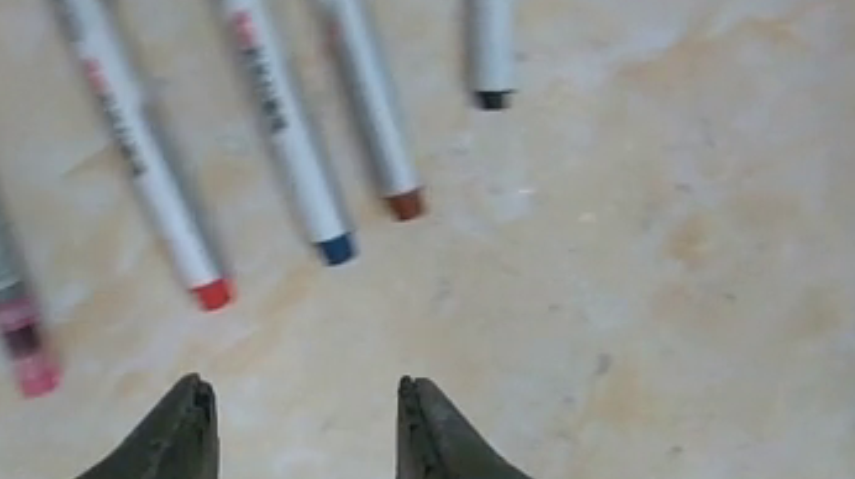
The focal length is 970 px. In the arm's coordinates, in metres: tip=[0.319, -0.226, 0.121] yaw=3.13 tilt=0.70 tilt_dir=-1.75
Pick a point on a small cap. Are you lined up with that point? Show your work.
Small cap: pixel (337, 253)
Spot straight below the gripper: (259, 283)
Error right in the image ≈ 0.019 m
Error up in the image ≈ 0.009 m
Image right, in the arm's axes = (cos(yaw), sin(yaw)) = (cos(3.13), sin(3.13)) = (-1.000, 0.012)
Image up, in the arm's axes = (-sin(yaw), cos(yaw)) = (-0.012, -1.000)
Move = error right · image right + error up · image up = 0.019 · (-1.000, 0.012) + 0.009 · (-0.012, -1.000) = (-0.019, -0.009) m
Goal = tip + move = (0.319, -0.226) + (-0.019, -0.009) = (0.300, -0.235) m
Length of the move = √((-0.019)² + (-0.009)²) = 0.021 m
Lined up (within 0.02 m)? 0.021 ≥ 0.02, so no
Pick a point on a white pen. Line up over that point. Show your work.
White pen: pixel (492, 1)
Spot straight below the gripper: (259, 283)
Error right in the image ≈ 0.058 m
Error up in the image ≈ 0.072 m
Image right, in the arm's axes = (cos(yaw), sin(yaw)) = (cos(3.13), sin(3.13)) = (-1.000, 0.012)
Image up, in the arm's axes = (-sin(yaw), cos(yaw)) = (-0.012, -1.000)
Move = error right · image right + error up · image up = 0.058 · (-1.000, 0.012) + 0.072 · (-0.012, -1.000) = (-0.059, -0.071) m
Goal = tip + move = (0.319, -0.226) + (-0.059, -0.071) = (0.260, -0.297) m
Length of the move = √((-0.059)² + (-0.071)²) = 0.092 m
Lined up already (within 0.02 m)? 0.092 ≥ 0.02, so no
